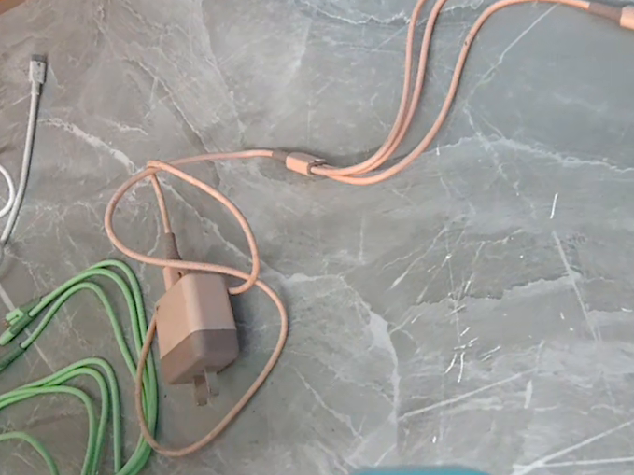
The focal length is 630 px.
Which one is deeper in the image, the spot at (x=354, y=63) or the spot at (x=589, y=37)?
spot at (x=354, y=63)

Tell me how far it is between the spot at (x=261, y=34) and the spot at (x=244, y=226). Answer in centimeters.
12.5

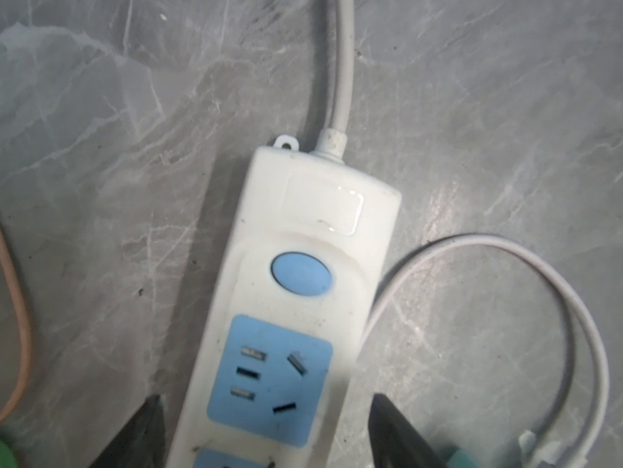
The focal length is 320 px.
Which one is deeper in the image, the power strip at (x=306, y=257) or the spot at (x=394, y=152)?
spot at (x=394, y=152)

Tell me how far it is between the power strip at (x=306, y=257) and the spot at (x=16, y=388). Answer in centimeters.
12.1

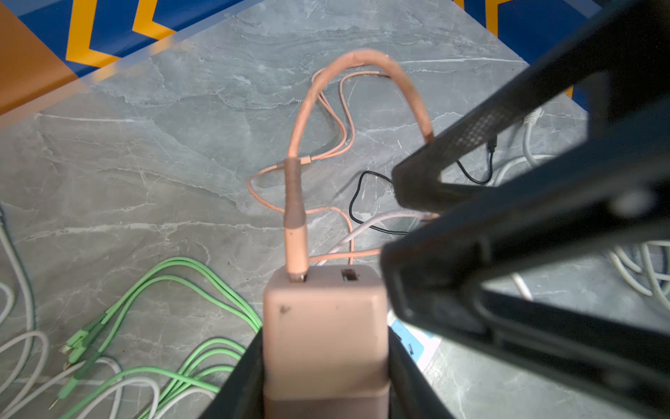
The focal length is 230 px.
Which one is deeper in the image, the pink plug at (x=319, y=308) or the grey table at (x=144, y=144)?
grey table

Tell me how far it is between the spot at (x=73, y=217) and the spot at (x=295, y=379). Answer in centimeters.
29.8

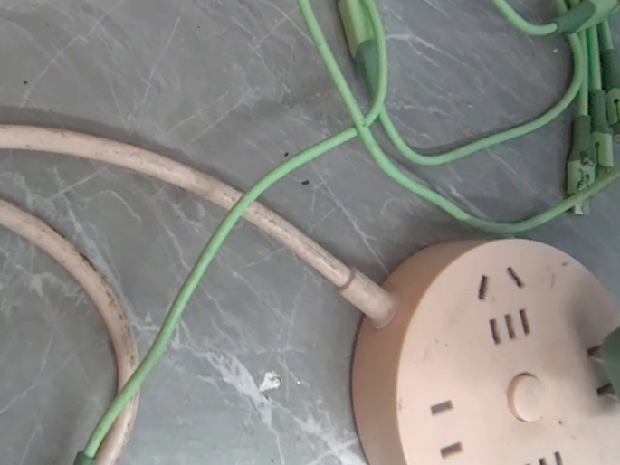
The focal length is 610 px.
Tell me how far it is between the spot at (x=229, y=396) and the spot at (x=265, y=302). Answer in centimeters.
3.2

